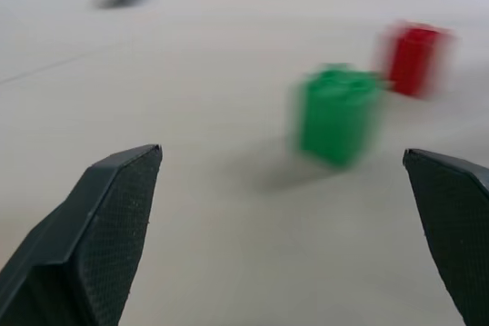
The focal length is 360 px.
The distance between the lens and the green cube is 17.4cm.
The estimated width of the green cube is 4.1cm.
